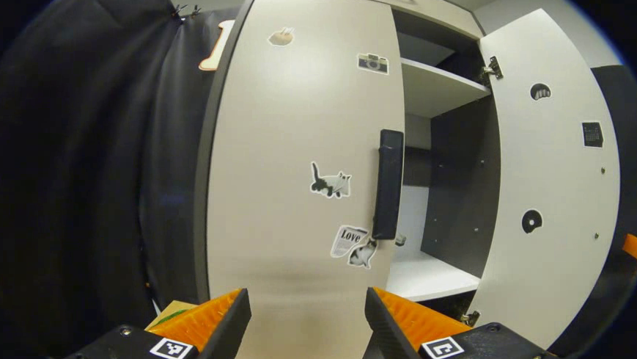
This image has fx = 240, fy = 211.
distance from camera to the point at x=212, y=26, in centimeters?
It's about 70.5 cm away.

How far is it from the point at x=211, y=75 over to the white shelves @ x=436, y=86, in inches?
Looks like 28.2 in.

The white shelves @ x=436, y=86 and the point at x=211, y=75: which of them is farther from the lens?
It would be the point at x=211, y=75.

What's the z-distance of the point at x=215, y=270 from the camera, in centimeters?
I'd estimate 27.3 cm.

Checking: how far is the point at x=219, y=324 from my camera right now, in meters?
About 0.089 m from the camera.

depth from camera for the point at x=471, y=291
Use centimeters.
About 36.7 cm from the camera.

